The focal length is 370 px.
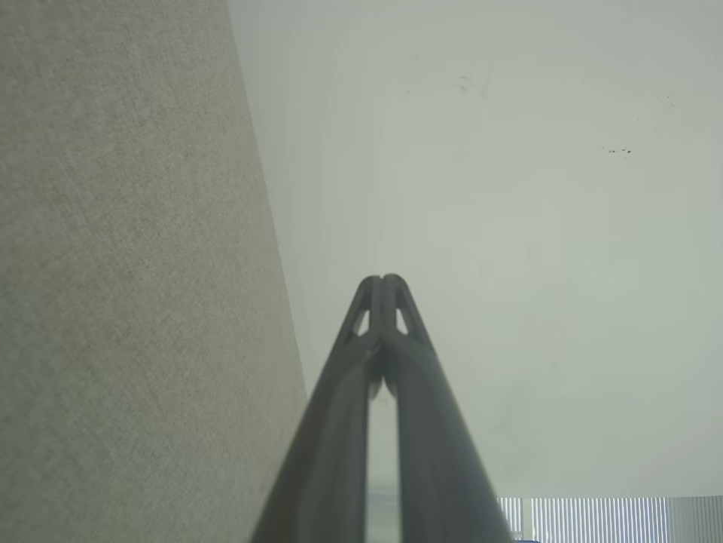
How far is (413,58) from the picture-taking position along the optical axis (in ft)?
1.626

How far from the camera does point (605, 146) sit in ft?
1.764

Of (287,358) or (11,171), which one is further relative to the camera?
(287,358)

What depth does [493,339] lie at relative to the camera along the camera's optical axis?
791 millimetres

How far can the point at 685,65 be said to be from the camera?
1.507 ft

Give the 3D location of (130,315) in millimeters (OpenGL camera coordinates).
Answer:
(-120, -23, -202)

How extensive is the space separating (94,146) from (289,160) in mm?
437

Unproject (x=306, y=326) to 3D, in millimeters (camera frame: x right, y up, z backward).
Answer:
(-117, -115, -805)

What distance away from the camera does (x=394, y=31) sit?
0.479 metres

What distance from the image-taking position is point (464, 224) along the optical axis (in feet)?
2.090

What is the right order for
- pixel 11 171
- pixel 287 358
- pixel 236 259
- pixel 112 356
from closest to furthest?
pixel 11 171 → pixel 112 356 → pixel 236 259 → pixel 287 358

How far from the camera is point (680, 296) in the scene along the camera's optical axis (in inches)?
26.96

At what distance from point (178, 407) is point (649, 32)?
0.681 metres

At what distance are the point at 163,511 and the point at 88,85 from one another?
23.7 cm

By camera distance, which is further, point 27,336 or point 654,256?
point 654,256

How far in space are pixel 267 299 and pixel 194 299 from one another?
142 millimetres

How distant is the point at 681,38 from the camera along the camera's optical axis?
44.1cm

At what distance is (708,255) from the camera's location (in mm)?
628

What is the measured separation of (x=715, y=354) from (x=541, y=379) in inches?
15.94

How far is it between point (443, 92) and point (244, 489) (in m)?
0.536

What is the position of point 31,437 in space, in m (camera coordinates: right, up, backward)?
(-0.131, -0.065, -0.152)

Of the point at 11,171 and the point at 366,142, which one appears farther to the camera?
the point at 366,142

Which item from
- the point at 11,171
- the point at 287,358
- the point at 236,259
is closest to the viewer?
the point at 11,171
